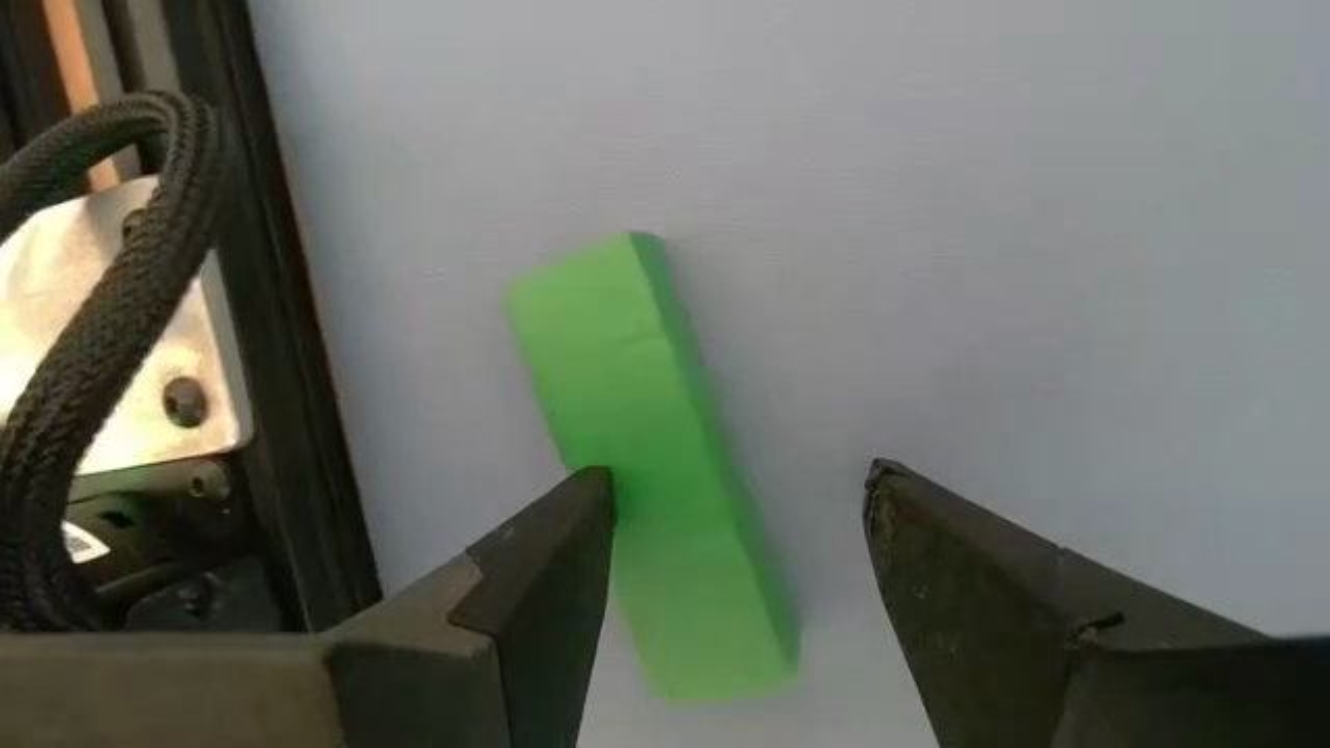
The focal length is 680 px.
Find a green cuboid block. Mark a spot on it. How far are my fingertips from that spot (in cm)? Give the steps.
Where the fingertips would meet: at (732, 498), depth ~ 11.0 cm
Green cuboid block: at (645, 418), depth ~ 10.3 cm
Forward = object depth - fingertip depth = 10.3 - 11.0 = -0.7 cm
Right of the fingertips ~ -1.4 cm
Down from the fingertips ~ -1.3 cm
Straight-line distance = sqrt(forward**2 + right**2 + down**2) = sqrt((-0.7)**2 + (-1.4)**2 + (-1.3)**2) = 2.0 cm
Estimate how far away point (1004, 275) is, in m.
0.098
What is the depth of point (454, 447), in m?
0.119
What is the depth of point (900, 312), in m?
0.101
